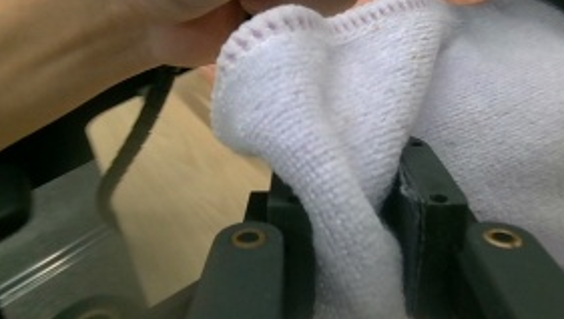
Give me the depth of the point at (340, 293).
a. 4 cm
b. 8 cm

b.

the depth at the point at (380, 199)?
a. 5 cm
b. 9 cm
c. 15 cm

b.

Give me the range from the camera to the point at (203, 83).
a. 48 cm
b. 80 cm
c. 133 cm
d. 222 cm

a.

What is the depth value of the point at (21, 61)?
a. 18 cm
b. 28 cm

a.

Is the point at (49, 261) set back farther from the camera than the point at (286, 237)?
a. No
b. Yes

b.

